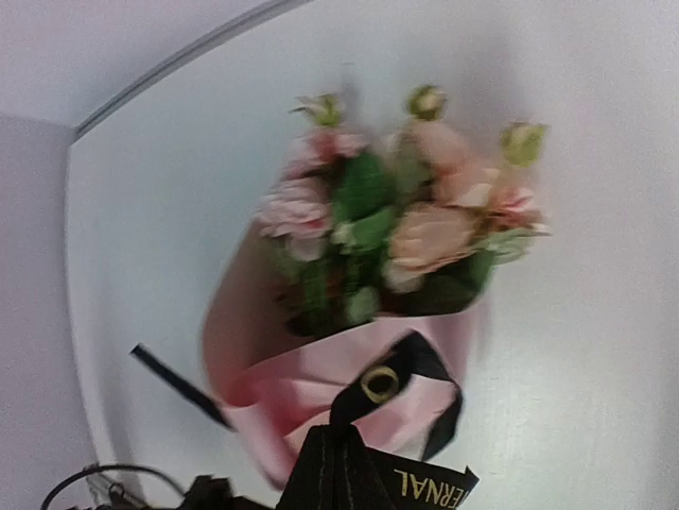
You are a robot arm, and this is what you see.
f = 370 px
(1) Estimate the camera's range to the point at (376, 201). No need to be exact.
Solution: 0.25 m
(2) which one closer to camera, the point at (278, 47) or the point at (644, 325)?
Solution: the point at (644, 325)
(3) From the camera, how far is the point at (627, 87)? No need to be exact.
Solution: 0.20 m
